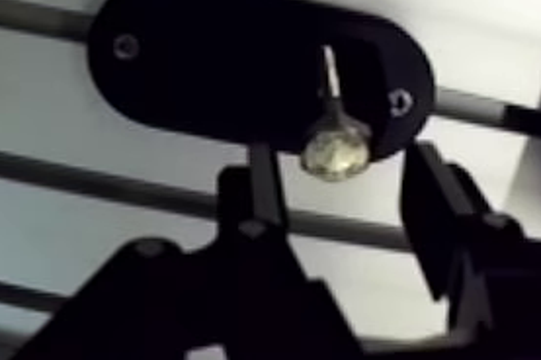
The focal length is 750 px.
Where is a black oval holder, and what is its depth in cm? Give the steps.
Position in the image: (198, 61)
Edges: (84, 34), (434, 101)
Size in the image = sqrt((434 - 84)^2 + (101 - 34)^2) = 356 px
True size ≈ 10.5 cm
Distance = focal length * true size / size in the image = 750 * 10.5 / 356 = 22.1 cm
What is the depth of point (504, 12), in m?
0.221
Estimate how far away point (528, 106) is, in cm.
23.1
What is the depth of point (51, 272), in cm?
25.0
